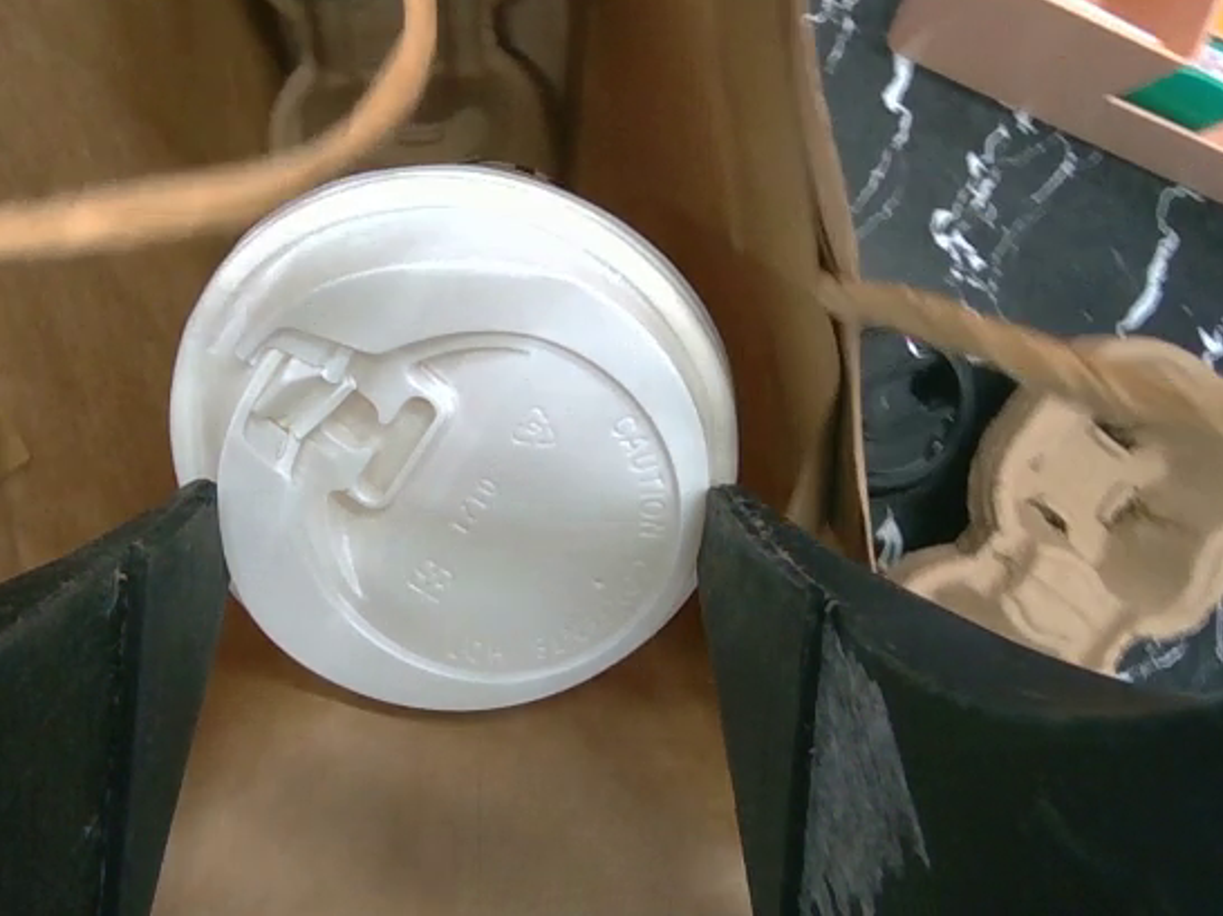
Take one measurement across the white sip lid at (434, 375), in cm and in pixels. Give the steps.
Physical span ≈ 8.5 cm
Edge pixels: (343, 179), (577, 683)
Span in the image = sqrt((577 - 343)^2 + (683 - 179)^2) = 556 px
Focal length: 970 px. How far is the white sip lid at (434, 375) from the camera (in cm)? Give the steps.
Depth = focal length * physical span / span in the image = 970 * 8.5 / 556 = 14.8 cm
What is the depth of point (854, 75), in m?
0.43
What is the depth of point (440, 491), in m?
0.15
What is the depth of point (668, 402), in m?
0.14
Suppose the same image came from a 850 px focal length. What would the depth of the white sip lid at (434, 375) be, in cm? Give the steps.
Depth = focal length * physical span / span in the image = 850 * 8.5 / 556 = 13.0 cm
